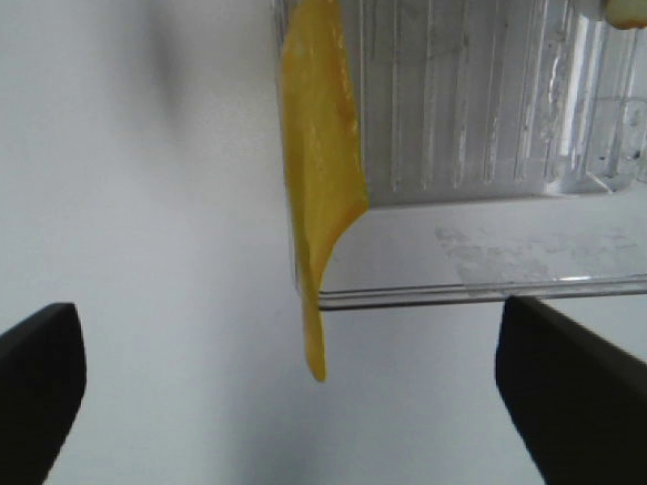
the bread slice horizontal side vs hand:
Right.
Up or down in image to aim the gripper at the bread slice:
Up.
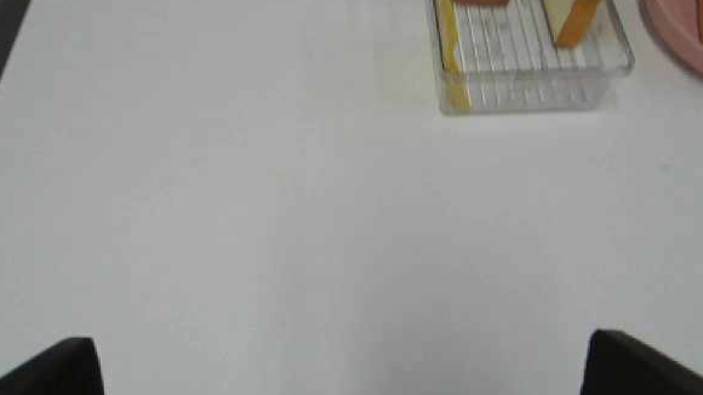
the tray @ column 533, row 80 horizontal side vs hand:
Right.
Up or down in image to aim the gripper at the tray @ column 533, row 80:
Up.
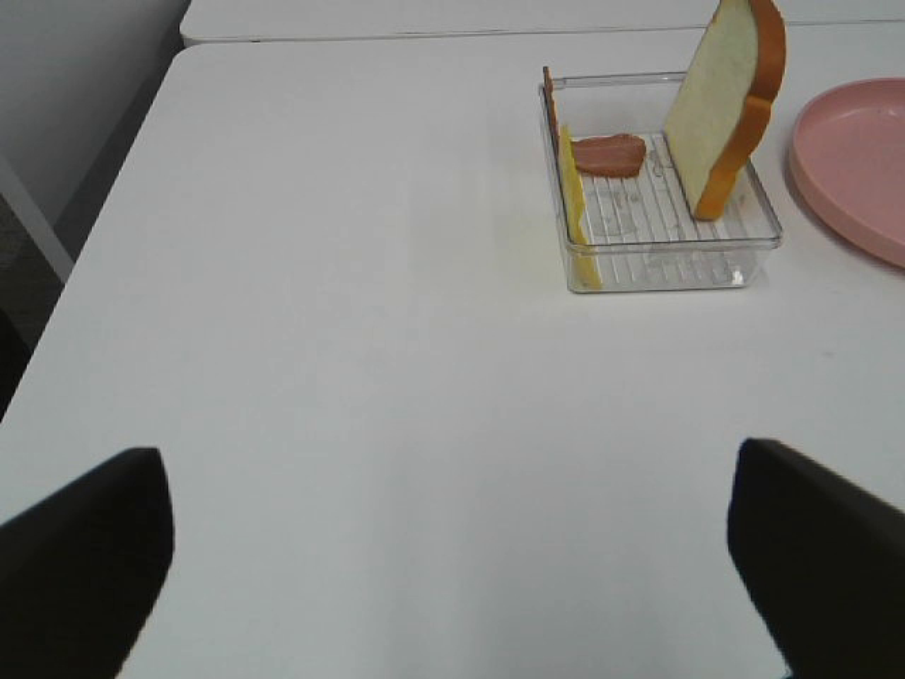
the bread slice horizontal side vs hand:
Right.
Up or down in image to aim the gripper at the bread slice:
Up.
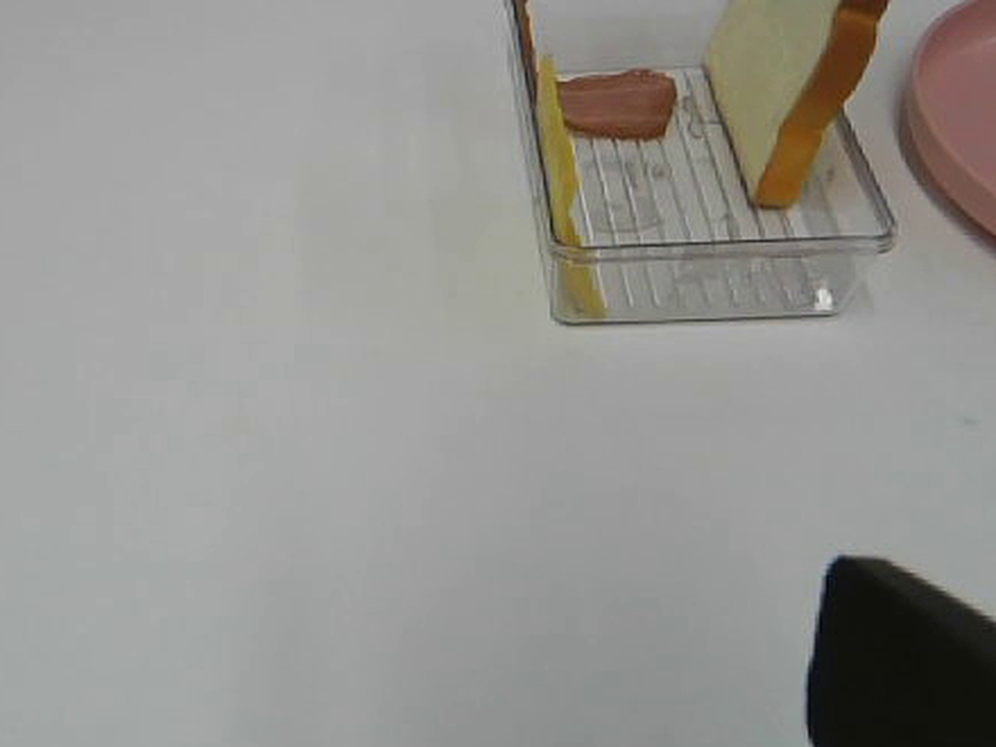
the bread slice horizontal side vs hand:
Right.
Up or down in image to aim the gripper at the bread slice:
Up.
